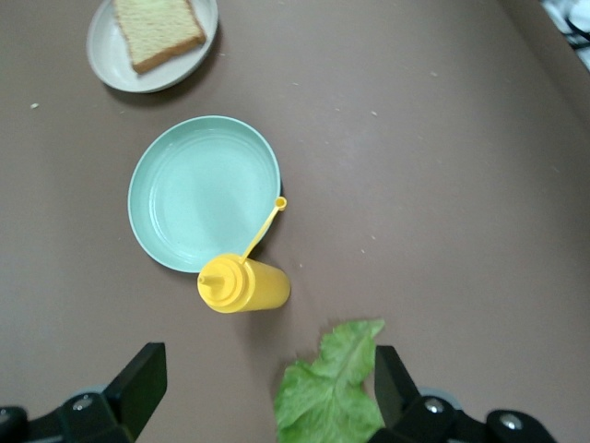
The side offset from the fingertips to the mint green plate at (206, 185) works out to 10.2 centimetres left.
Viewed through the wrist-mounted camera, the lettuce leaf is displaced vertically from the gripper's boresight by 15.4 centimetres down.
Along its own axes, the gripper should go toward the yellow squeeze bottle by 3.6 centimetres left and 0.1 centimetres up.
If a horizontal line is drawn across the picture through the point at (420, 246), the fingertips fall below it.
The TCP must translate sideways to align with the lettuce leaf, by 4.0 centimetres right.
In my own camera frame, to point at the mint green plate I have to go up.
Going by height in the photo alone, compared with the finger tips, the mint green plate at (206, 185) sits higher.
